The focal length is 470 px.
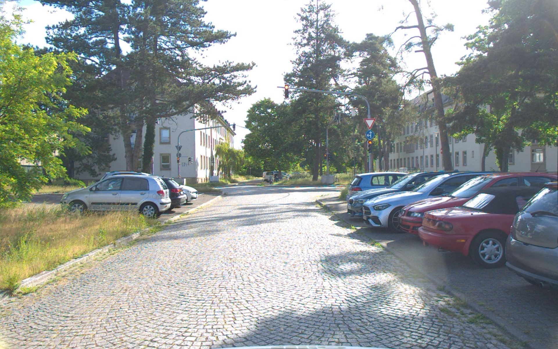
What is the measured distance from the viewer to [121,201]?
1648 cm

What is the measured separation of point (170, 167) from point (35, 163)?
49.9m

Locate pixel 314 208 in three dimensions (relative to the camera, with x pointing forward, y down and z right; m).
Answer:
(20.65, 1.54, 1.38)

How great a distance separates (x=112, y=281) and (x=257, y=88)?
30275mm

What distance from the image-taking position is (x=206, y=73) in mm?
38542

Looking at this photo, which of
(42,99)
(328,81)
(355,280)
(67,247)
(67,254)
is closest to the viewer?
(355,280)

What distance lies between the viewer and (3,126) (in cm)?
1779

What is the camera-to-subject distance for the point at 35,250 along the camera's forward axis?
8553 mm

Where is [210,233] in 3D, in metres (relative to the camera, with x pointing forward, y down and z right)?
(12.27, 1.54, -1.90)

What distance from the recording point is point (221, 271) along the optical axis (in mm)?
7520

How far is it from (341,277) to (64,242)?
20.9 feet

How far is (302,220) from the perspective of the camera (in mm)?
15635

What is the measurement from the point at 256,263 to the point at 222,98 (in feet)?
89.7

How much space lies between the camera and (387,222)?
477 inches

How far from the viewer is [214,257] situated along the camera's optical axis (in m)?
8.60

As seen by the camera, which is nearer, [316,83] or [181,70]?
[181,70]

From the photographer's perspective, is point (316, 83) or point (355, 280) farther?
point (316, 83)

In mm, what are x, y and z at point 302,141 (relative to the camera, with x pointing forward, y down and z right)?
(58998, -3631, 2347)

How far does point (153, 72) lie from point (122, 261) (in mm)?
30840

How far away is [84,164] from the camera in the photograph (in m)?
65.0

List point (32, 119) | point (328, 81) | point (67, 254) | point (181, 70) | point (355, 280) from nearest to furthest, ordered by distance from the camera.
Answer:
point (355, 280)
point (67, 254)
point (32, 119)
point (181, 70)
point (328, 81)

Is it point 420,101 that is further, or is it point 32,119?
point 420,101

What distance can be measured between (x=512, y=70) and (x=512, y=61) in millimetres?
385
